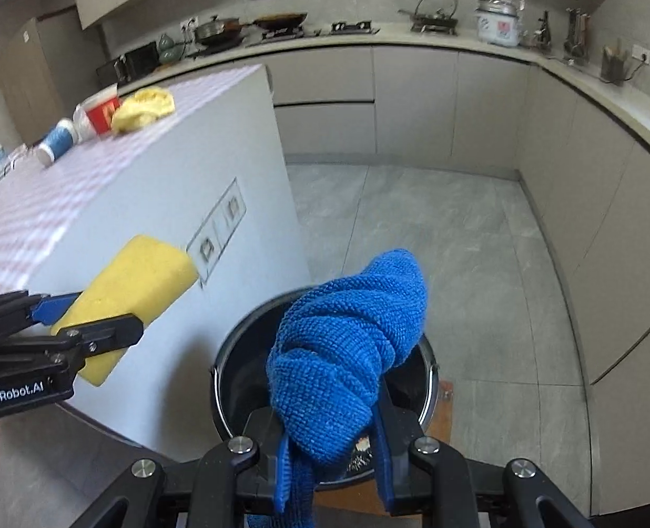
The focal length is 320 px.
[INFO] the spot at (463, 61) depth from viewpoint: 130.5cm
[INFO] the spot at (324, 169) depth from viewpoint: 196.0cm
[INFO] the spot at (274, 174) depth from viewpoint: 72.8cm
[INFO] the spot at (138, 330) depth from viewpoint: 15.8cm
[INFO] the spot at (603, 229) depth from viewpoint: 78.6cm
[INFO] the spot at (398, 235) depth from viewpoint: 145.7cm
